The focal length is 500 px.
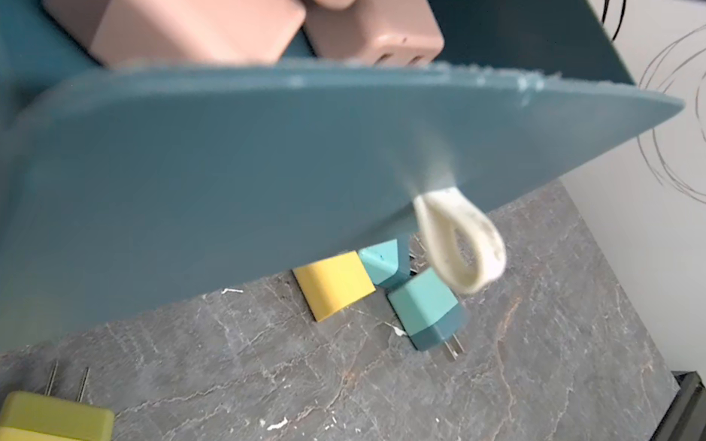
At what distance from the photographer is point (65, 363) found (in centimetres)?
21.3

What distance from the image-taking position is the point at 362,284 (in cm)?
32.2

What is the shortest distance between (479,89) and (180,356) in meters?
0.225

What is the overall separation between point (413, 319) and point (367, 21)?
246 millimetres

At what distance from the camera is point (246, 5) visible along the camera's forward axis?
0.361 feet

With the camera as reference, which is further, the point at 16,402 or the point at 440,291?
the point at 440,291

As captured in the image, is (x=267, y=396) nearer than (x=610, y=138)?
No

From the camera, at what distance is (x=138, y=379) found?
0.231m

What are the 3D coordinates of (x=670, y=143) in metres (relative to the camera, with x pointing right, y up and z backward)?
(0.381, 0.088, -0.666)

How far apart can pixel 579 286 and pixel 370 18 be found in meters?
0.509

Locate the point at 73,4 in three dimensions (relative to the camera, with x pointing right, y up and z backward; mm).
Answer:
(-60, 43, -101)

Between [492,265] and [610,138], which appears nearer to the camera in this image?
[492,265]

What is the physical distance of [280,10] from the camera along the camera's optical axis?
0.117 m

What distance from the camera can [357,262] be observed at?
32.7 centimetres

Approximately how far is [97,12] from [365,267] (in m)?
0.261

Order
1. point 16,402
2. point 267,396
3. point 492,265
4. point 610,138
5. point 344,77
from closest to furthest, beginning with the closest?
point 344,77, point 492,265, point 610,138, point 16,402, point 267,396

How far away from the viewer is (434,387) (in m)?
0.364

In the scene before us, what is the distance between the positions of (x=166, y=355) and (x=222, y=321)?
0.038 m

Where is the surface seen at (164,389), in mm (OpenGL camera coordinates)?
(-93, -78, -237)

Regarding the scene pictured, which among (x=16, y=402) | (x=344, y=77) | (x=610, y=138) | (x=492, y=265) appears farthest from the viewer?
(x=16, y=402)

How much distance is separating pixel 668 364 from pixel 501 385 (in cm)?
40.4

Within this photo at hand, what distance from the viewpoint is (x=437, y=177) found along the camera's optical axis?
105 mm

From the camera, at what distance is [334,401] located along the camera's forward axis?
0.301 metres
